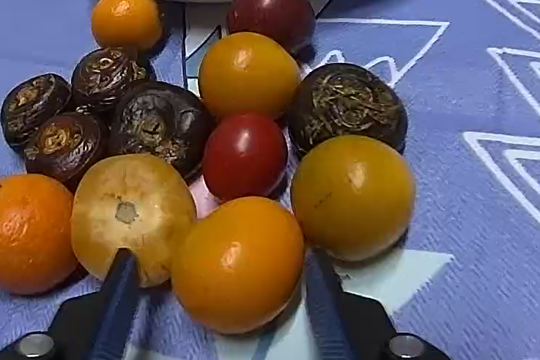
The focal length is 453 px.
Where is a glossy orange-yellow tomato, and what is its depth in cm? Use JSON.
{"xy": [237, 264], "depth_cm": 11.5}
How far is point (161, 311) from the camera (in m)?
0.139
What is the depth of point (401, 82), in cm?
17.7
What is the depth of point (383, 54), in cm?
19.0
